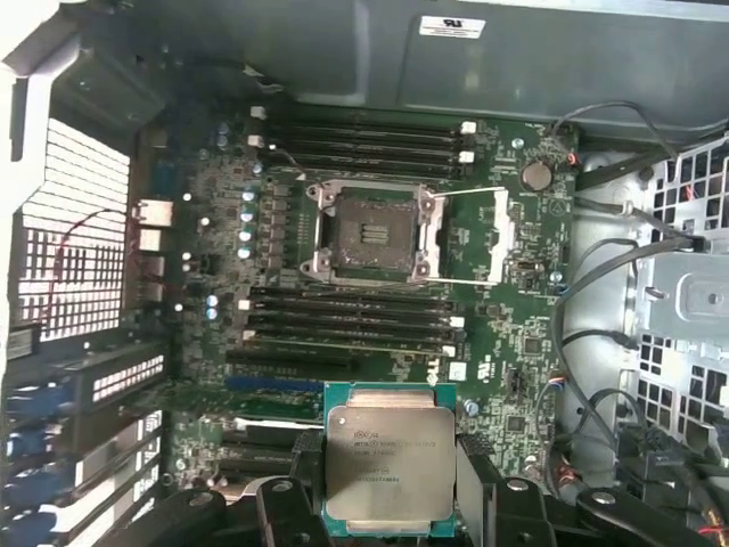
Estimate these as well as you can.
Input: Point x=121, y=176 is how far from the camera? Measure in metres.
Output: Estimated at 0.285 m.
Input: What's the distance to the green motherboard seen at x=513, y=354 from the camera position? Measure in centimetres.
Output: Estimated at 33.2 cm.
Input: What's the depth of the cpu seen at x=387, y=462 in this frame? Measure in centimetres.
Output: Its depth is about 14.7 cm.
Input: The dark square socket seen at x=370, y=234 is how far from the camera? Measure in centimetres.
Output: Looks like 32.8 cm.
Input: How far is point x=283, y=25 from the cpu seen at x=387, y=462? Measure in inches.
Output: approx 8.6 in
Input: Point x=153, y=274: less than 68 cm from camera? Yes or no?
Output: Yes.
